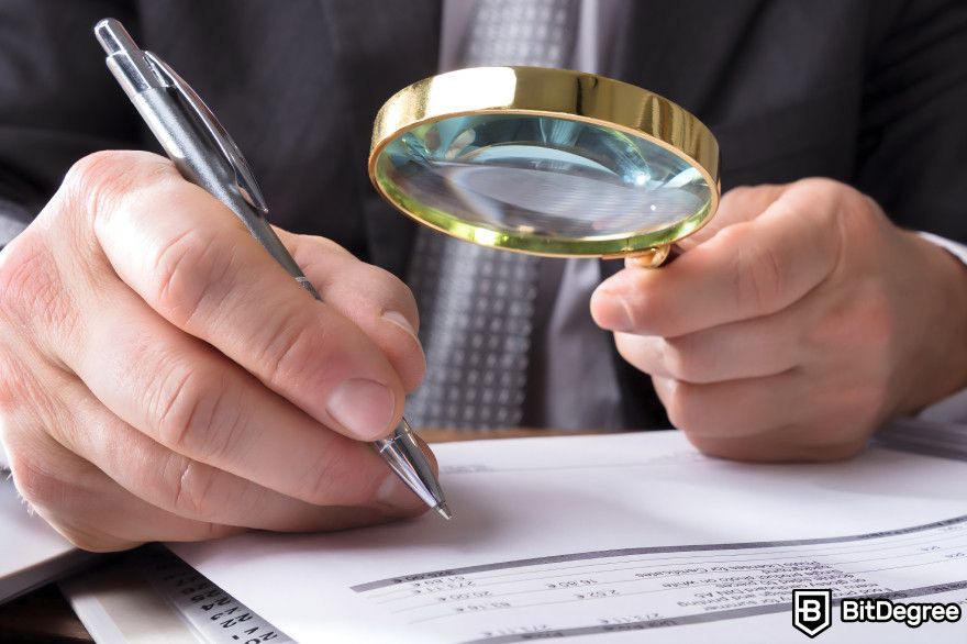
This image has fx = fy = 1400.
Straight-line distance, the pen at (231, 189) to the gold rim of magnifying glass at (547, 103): 8.5 centimetres.
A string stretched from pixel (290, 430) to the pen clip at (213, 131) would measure 7.8 centimetres.
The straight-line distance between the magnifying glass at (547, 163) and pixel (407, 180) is 3.9 centimetres.
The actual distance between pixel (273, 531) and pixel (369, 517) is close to 2.4 centimetres.
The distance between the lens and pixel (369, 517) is 34.8 centimetres.
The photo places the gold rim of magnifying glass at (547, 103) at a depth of 30.4 centimetres.
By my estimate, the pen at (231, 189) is 34.1 centimetres from the camera.
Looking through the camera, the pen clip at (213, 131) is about 34.5 centimetres away.
